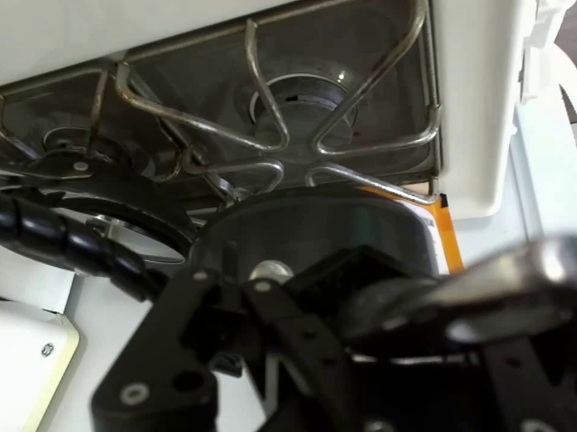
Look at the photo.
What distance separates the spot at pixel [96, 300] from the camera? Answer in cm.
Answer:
61.3 centimeters.
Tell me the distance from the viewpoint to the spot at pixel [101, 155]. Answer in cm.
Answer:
The depth is 41.7 centimeters.
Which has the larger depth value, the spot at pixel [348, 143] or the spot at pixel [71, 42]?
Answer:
The spot at pixel [348, 143], I'd say.
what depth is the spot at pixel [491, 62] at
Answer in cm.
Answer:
Looks like 29.5 centimeters.
